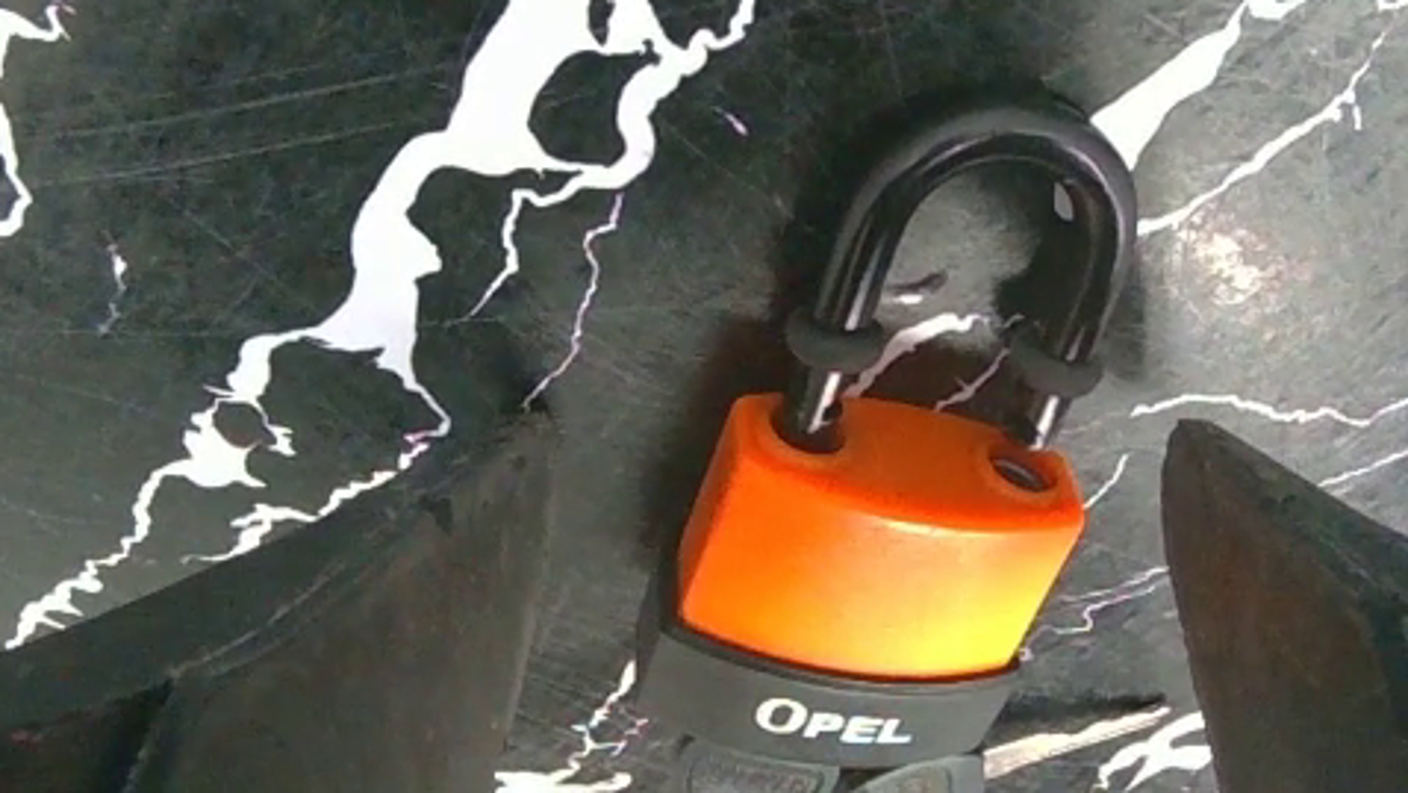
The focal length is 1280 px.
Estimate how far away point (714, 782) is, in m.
0.17
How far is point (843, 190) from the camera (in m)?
0.13
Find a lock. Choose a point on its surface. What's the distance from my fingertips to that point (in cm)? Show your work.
Where the fingertips would meet: pixel (852, 444), depth ≈ 14.9 cm
Lock: pixel (855, 576), depth ≈ 14.0 cm
Forward = object depth - fingertip depth = 14.0 - 14.9 = -0.9 cm
Right of the fingertips ≈ 0.1 cm
Down from the fingertips ≈ 1.3 cm
Straight-line distance = √(forward² + right² + down²) = √((-0.9)² + 0.1² + 1.3²) = 1.6 cm
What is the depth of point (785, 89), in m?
0.12
